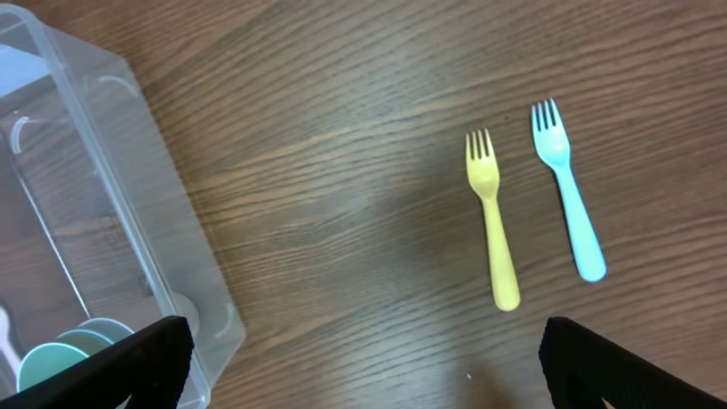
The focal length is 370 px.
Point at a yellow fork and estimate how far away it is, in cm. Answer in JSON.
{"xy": [483, 174], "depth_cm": 30.9}
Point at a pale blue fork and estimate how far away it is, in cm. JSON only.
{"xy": [549, 130], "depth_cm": 29.8}
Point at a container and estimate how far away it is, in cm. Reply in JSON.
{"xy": [107, 256], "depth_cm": 37.3}
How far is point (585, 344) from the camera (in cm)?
7.7
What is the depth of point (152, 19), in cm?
33.1
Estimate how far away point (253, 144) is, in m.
0.337
